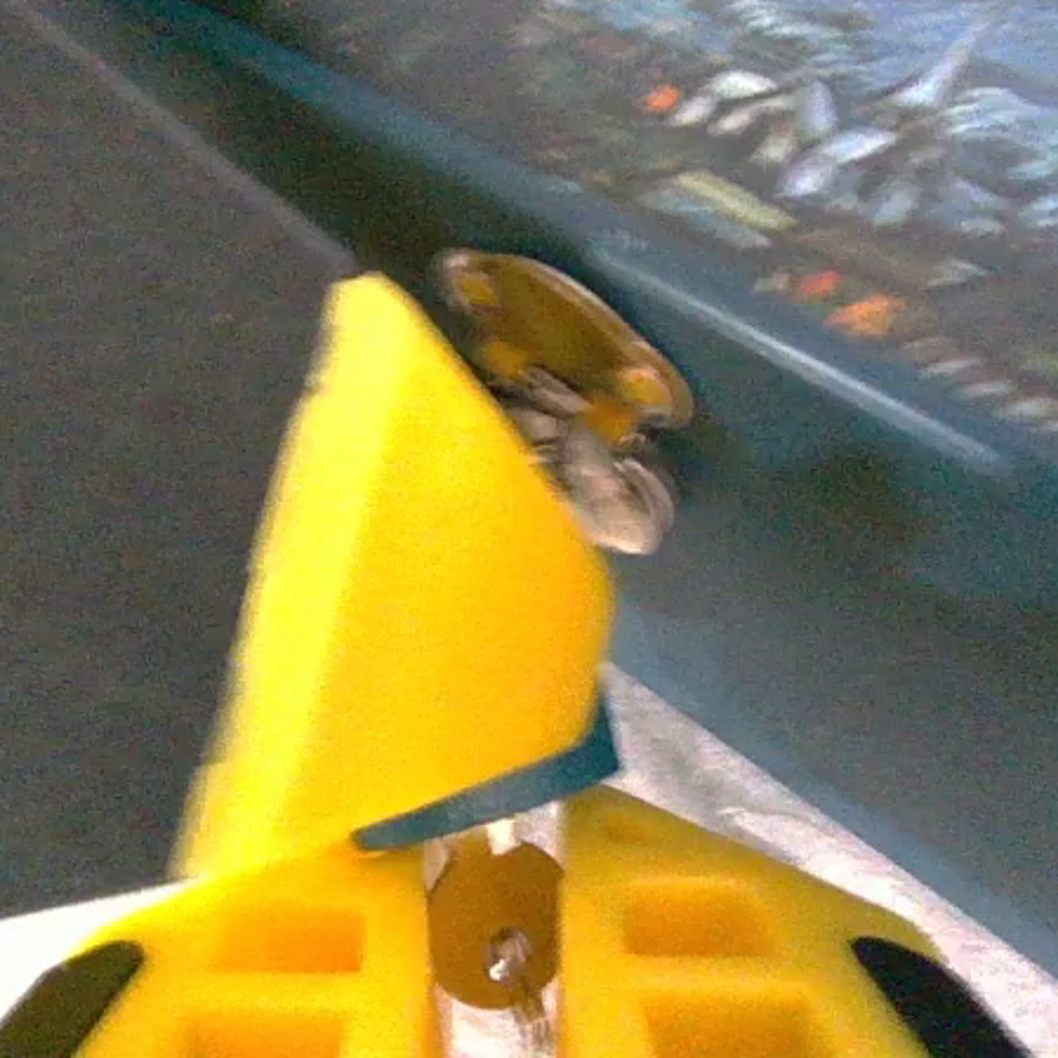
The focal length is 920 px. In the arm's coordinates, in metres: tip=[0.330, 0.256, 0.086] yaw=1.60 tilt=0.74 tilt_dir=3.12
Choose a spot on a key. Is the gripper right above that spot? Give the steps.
Key: pixel (491, 936)
Spot straight below the gripper: (494, 841)
Offset right in the image: about -0.001 m
Offset up in the image: about -0.006 m
Image right, in the arm's axes = (cos(yaw), sin(yaw)) = (cos(1.60), sin(1.60)) = (-0.029, 1.000)
Image up, in the arm's axes = (-sin(yaw), cos(yaw)) = (-1.000, -0.029)
Move = offset right * image right + offset up * image up = -0.001 * (-0.029, 1.000) + (-0.006) * (-1.000, -0.029) = (0.006, -0.001) m
Target = tip + move = (0.330, 0.256) + (0.006, -0.001) = (0.336, 0.255) m
Distance to move = sqrt(0.006^2 + (-0.001)^2) = 0.006 m
Lined up (within 0.02 m)? 0.006 < 0.02, so yes
